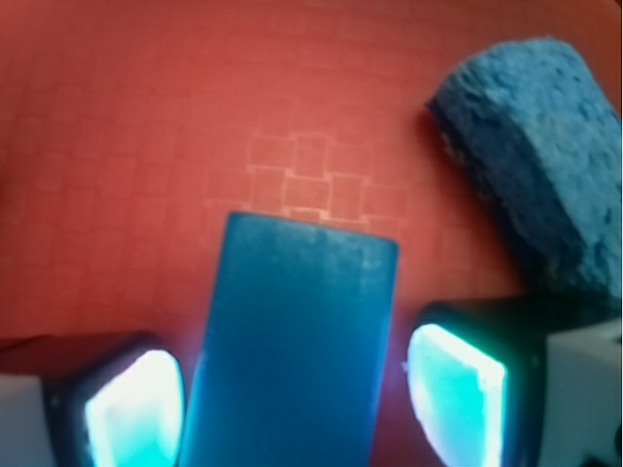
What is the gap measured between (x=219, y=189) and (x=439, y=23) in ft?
0.216

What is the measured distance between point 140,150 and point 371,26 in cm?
6.0

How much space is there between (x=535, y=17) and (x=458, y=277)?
7.2 cm

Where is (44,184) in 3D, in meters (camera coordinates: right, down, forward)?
(-0.056, -0.012, 0.067)

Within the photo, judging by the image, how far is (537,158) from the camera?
4.9 cm

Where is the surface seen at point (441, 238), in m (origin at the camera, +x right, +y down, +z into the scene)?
(0.031, 0.000, 0.068)

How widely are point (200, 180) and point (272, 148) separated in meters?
0.017

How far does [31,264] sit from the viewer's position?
0.065 meters

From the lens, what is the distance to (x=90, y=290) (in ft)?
0.214

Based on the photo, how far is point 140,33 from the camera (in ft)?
0.235

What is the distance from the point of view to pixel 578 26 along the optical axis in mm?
75

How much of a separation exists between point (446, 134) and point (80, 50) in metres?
0.087

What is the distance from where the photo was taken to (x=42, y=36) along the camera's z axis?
71mm

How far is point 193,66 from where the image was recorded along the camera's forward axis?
0.071 m

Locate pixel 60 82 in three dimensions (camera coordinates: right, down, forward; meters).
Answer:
(-0.055, -0.037, 0.070)

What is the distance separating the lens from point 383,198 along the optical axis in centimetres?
6.8

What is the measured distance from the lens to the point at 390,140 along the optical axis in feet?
0.229
